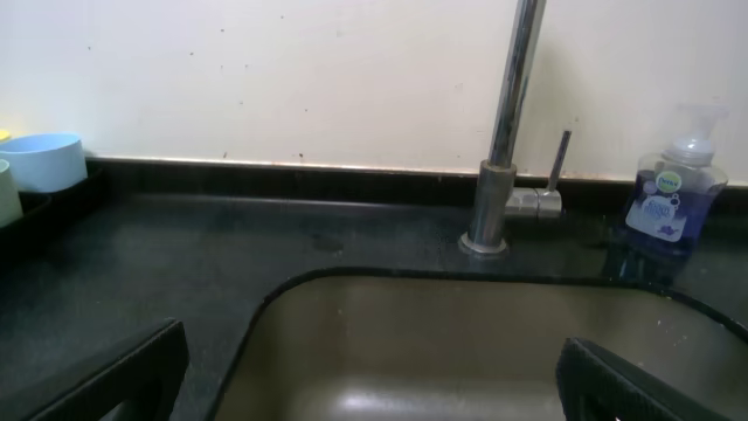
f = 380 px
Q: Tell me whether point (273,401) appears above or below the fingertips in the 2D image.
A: Below.
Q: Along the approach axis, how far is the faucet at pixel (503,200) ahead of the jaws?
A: 0.296 metres.
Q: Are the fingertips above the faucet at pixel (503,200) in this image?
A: No.
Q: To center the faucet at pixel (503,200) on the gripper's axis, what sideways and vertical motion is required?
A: 0.132 metres right, 0.103 metres down.
